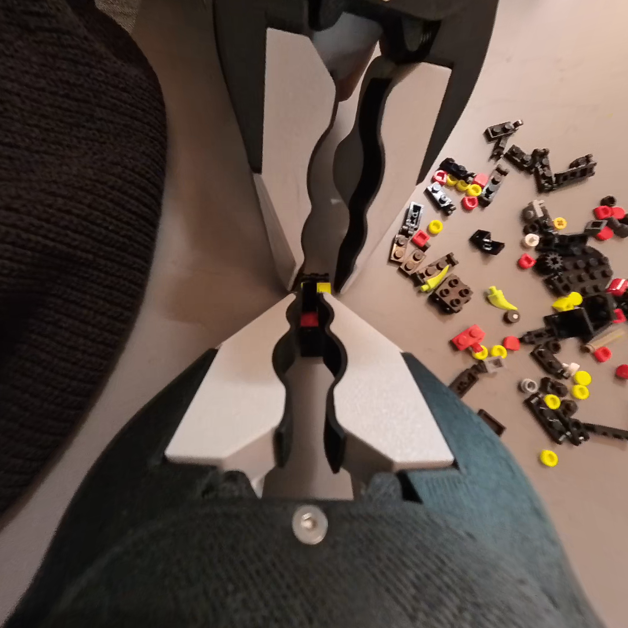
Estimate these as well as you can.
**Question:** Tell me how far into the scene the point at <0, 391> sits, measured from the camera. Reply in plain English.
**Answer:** That's 0.120 m.

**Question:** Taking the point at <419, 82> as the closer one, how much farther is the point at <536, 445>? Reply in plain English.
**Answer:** About 0.054 m further away.

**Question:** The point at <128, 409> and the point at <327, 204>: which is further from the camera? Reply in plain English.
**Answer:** Probably the point at <327, 204>.

